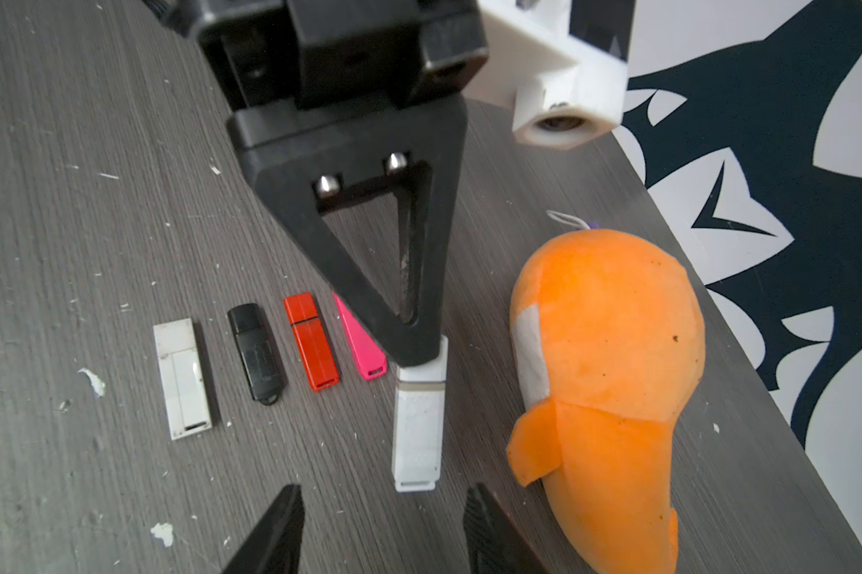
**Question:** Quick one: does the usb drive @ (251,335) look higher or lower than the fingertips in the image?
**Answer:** higher

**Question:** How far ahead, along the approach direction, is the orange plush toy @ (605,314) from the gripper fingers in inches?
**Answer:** 4.0

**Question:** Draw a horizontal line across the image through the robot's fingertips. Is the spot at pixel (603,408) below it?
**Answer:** no

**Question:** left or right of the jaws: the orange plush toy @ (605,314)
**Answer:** right

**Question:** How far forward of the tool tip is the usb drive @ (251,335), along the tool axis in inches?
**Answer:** 4.1

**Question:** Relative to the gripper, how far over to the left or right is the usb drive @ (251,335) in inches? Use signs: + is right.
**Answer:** -3.1

